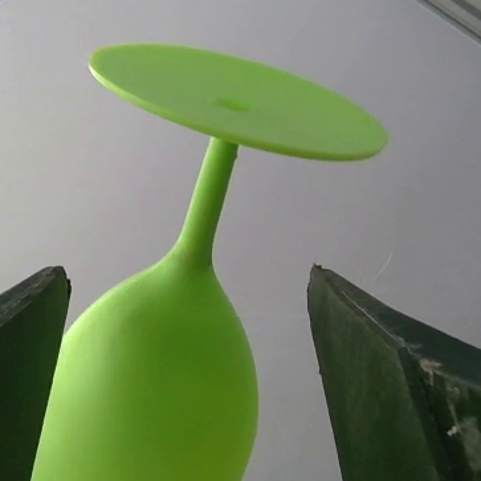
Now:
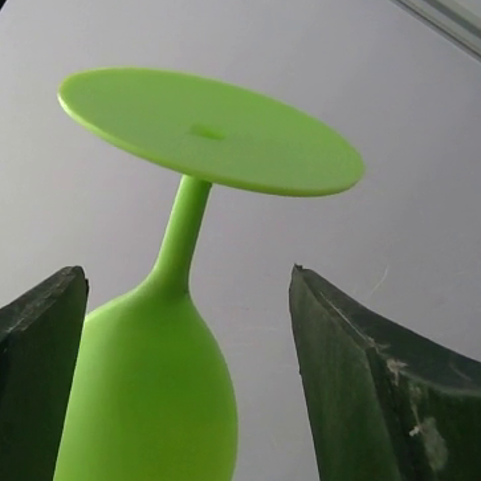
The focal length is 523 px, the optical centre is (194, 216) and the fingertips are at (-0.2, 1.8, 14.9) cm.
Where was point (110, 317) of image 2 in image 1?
[130, 293]
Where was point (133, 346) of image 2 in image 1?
[153, 321]
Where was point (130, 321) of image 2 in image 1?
[152, 295]
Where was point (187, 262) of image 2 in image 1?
[211, 234]
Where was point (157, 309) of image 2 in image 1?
[180, 282]
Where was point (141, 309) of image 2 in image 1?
[164, 282]
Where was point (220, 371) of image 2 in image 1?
[241, 347]
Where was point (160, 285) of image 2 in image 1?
[185, 257]
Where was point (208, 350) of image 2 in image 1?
[230, 325]
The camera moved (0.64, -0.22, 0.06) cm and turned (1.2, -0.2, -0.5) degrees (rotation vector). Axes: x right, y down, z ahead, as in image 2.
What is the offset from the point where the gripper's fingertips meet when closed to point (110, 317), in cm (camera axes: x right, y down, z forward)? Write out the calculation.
In image 1: (130, 293)
Lens distortion: small
Corrected for the turn = (130, 293) rotated by (-1.2, 0.2, 0.5) degrees = (131, 304)
Parallax in x = 131 - 110 = 21 px
Pixels from centre = 131 - 194 = -63 px
Depth = (focal length * move right - pixels from centre * move ahead) / parallax = (523 * 0.64 - (-63) * 0.06) / 21 = (334.72 - (-3.78)) / 21 = 338.5 / 21 = 16.1 cm
Right of the camera = (x - centre x) * depth / focal length = (110 - 194) * 16.1 / 523 = -2.6 cm
Down from the camera = (y - centre y) * depth / focal length = (317 - 216) * 16.1 / 523 = 3.1 cm
Offset = (right, down, depth) - fingertips = (-2.6, 3.1, 16.1) - (-0.2, 1.8, 14.9) = (-2.4, 1.3, 1.2) cm
Is that point where the fingertips would close? maybe
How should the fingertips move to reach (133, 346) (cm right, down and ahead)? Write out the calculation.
In image 1: (153, 321)
Lens distortion: small
Corrected for the turn = (153, 321) rotated by (-1.2, 0.2, 0.5) degrees = (154, 332)
Parallax in x = 154 - 133 = 21 px
Pixels from centre = 154 - 194 = -40 px
Depth = (focal length * move right - pixels from centre * move ahead) / parallax = (523 * 0.64 - (-40) * 0.06) / 21 = (334.72 - (-2.4)) / 21 = 337.12 / 21 = 16.1 cm
Right of the camera = (x - centre x) * depth / focal length = (133 - 194) * 16.1 / 523 = -1.9 cm
Down from the camera = (y - centre y) * depth / focal length = (346 - 216) * 16.1 / 523 = 4.0 cm
Offset = (right, down, depth) - fingertips = (-1.9, 4.0, 16.1) - (-0.2, 1.8, 14.9) = (-1.7, 2.2, 1.2) cm
Is that point where the fingertips would close? no
